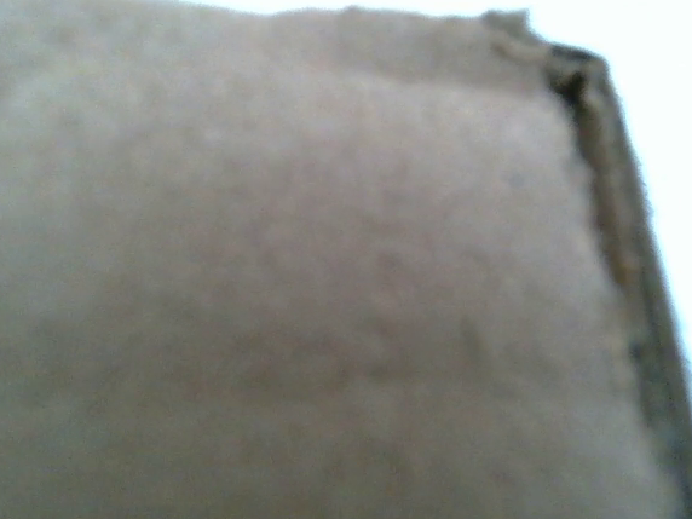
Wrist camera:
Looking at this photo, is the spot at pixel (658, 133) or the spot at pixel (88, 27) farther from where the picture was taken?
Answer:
I'd go with the spot at pixel (658, 133).
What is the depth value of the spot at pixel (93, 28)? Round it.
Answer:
19cm.
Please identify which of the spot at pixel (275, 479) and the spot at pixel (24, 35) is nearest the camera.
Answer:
The spot at pixel (275, 479) is closest.
